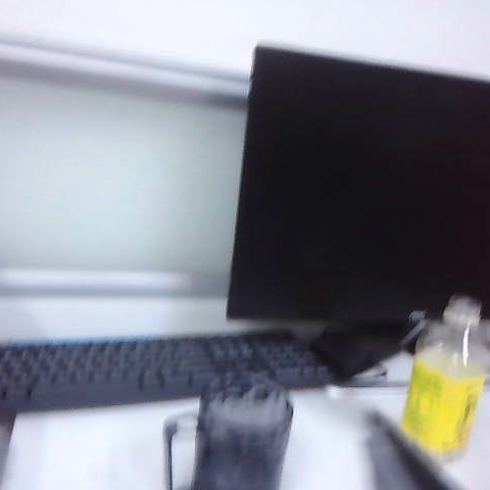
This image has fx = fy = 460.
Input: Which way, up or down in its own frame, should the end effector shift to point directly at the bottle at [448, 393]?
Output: Down
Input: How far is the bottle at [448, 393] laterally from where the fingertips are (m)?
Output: Right by 0.223 meters
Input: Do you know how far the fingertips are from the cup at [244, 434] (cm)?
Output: Approx. 26.7 centimeters
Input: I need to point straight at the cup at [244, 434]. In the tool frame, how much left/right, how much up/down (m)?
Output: Right by 0.021 meters, down by 0.207 meters
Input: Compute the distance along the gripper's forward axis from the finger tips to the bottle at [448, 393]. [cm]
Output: Approx. 26.4 centimeters
